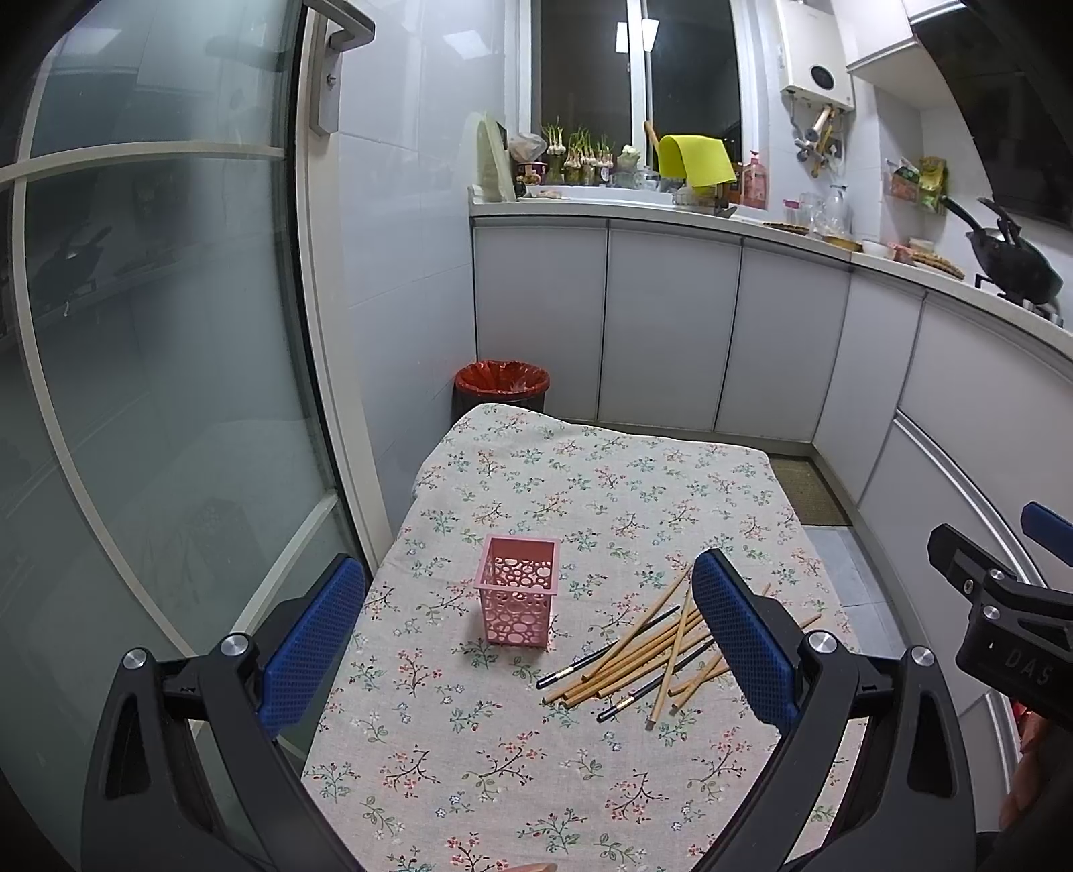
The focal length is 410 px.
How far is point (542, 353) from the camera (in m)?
1.25
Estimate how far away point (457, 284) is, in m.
1.05
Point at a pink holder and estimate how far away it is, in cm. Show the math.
Location: (518, 599)
Opposite edges: (474, 587), (555, 595)
Size in the image = √((555 - 474)² + (595 - 587)²) = 81 px
Actual size ≈ 7.4 cm
Distance = focal length × actual size / size in the image = 410 × 7.4 / 81 = 37.5 cm
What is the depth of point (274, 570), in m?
0.32
